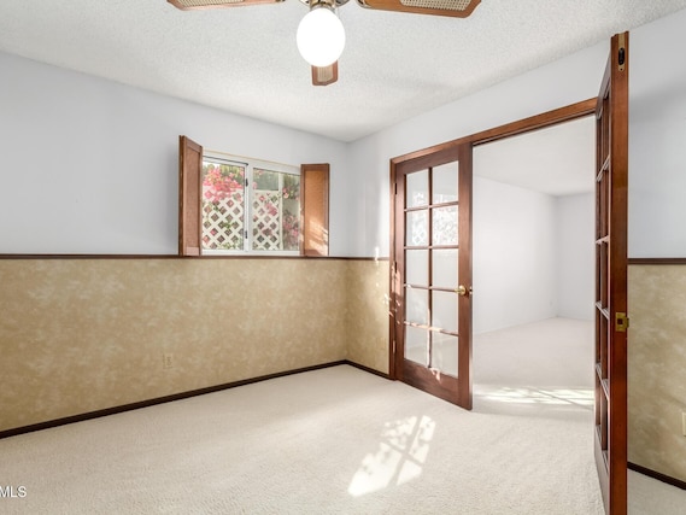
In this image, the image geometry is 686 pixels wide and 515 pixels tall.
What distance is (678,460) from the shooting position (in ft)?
6.61

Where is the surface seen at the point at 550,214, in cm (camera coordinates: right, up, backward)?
(418, 88, -752)

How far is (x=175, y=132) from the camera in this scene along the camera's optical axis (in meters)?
3.00

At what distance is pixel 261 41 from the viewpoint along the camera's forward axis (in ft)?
7.28

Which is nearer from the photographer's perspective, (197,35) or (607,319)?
(607,319)

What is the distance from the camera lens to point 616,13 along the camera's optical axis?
2051mm

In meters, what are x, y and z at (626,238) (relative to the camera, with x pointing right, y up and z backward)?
(1.18, 0.08, -1.56)

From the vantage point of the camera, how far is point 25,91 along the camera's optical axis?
7.73 ft

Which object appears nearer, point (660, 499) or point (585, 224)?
point (660, 499)

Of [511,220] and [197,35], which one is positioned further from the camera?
[511,220]

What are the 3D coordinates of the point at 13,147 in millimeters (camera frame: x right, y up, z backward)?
(-2209, 736, -2320)

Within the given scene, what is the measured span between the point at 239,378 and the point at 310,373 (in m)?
0.77

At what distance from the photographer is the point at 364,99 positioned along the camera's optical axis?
10.1ft

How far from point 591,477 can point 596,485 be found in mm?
77

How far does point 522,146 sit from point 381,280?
239 centimetres

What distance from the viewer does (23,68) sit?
2.35 metres

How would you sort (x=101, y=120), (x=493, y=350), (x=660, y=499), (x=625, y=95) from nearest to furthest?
(x=625, y=95)
(x=660, y=499)
(x=101, y=120)
(x=493, y=350)

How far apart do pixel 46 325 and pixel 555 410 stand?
383 centimetres

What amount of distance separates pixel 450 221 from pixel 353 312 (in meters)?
1.57

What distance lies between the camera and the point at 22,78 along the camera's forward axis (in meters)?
2.34

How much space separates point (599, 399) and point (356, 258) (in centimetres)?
248

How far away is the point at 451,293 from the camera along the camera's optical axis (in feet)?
10.2

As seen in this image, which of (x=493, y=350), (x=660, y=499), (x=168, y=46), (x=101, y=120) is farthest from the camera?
(x=493, y=350)
